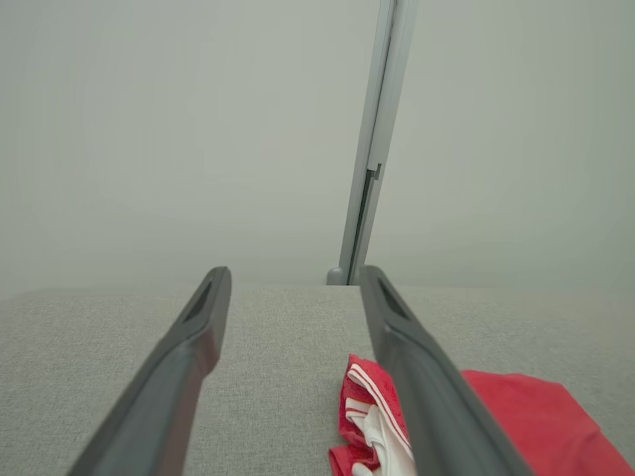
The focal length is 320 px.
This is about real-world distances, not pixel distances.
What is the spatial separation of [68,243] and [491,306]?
85.6 cm

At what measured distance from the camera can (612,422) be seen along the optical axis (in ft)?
0.935

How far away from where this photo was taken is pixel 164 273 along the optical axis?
2.508 ft

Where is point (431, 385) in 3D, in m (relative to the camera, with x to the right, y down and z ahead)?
(0.023, 0.030, 0.066)

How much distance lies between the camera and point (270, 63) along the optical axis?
629mm

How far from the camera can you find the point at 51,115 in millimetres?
602

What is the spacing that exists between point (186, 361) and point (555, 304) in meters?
0.607

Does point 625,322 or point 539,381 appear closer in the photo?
point 539,381

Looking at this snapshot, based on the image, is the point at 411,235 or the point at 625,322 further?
the point at 411,235

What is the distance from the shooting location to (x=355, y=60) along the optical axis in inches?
25.60

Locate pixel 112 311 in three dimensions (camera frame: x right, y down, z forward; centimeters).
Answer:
(-24.8, 8.9, 37.4)

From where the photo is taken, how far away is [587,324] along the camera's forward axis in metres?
0.455

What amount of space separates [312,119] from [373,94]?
0.439ft

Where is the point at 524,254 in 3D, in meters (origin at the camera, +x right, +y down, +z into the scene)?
(0.546, 0.043, 0.873)

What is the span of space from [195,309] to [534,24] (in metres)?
0.864

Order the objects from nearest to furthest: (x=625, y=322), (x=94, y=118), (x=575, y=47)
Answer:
(x=625, y=322), (x=94, y=118), (x=575, y=47)

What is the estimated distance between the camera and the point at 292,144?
2.277 ft

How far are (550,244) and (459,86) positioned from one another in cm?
49.9

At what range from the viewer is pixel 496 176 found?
0.776 m

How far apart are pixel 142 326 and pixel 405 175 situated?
2.001ft

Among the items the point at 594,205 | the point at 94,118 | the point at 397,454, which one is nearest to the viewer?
the point at 397,454

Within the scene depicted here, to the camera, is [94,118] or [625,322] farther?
[94,118]

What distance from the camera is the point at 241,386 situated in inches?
11.10
